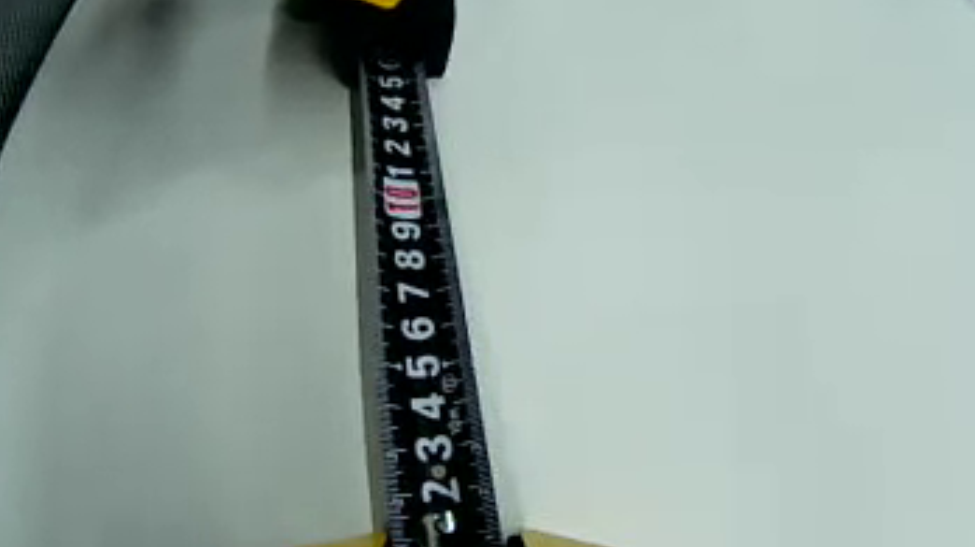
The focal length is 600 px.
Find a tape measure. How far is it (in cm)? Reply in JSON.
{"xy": [446, 537], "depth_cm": 11.2}
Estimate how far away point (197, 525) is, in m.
0.128
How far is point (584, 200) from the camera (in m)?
0.175
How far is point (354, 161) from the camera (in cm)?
18.4
